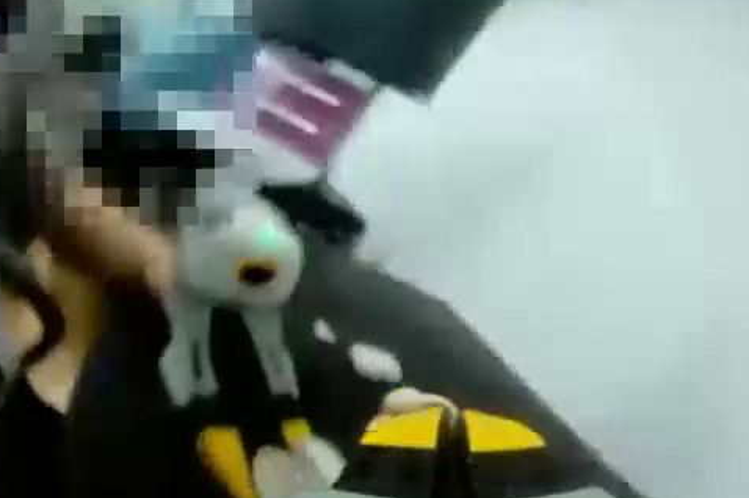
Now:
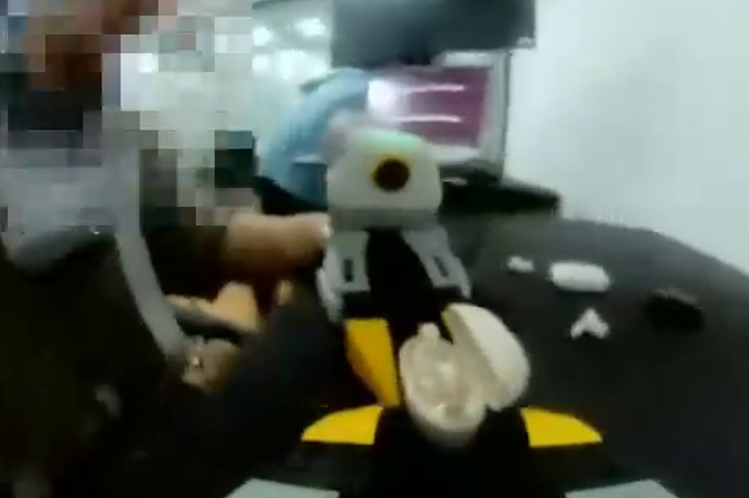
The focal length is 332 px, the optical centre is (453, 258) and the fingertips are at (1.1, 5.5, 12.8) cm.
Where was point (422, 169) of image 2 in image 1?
[285, 270]
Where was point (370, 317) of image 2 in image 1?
[223, 424]
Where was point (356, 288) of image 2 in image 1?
[205, 389]
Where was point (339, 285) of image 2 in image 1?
[190, 384]
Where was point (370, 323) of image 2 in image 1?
[224, 432]
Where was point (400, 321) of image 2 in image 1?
[247, 431]
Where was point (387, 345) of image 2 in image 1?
[241, 456]
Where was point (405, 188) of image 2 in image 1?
[264, 285]
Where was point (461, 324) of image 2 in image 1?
[310, 461]
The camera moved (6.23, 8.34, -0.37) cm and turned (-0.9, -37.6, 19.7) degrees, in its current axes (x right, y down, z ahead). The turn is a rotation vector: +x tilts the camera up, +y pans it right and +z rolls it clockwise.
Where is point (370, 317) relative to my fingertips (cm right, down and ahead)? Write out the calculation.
In image 1: (223, 424)
Lens distortion: too large to triangulate
Estimated depth ~ 17.1 cm
Right of the camera = (x - centre x) * depth / focal length = (370 - 453) * 17.1 / 332 = -4.3 cm
Down from the camera = (y - centre y) * depth / focal length = (317 - 258) * 17.1 / 332 = 3.0 cm
Offset = (right, down, depth) - fingertips = (-4.3, 3.0, 17.1) - (1.1, 5.5, 12.8) = (-5.4, -2.5, 4.3) cm
Between the fingers? no
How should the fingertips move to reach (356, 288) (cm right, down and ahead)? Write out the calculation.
In image 1: (205, 389)
Lens distortion: too large to triangulate
Estimated depth ~ 18.0 cm
Right of the camera ~ -5.4 cm
Down from the camera ~ 1.7 cm
Offset = (right, down, depth) - fingertips = (-5.4, 1.7, 18.0) - (1.1, 5.5, 12.8) = (-6.5, -3.8, 5.2) cm
Between the fingers? no
